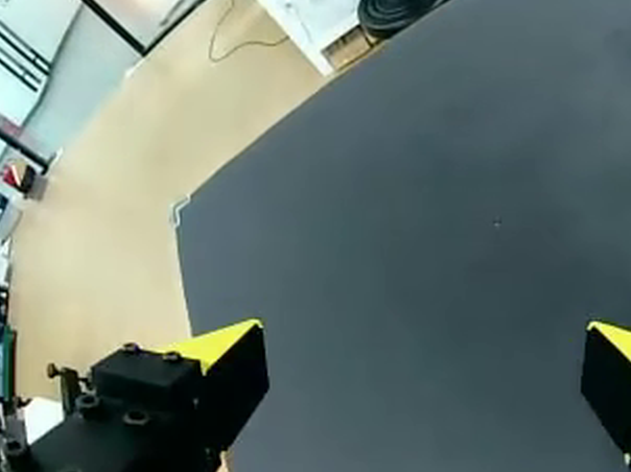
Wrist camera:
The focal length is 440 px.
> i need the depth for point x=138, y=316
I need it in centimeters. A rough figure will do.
185 centimeters
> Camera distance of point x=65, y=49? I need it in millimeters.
2806 millimeters
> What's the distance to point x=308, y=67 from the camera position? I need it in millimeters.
1788 millimeters
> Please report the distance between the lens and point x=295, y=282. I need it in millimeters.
411 millimeters
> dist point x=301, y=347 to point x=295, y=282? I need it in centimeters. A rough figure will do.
6 centimeters
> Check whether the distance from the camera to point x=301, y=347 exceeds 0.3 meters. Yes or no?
Yes
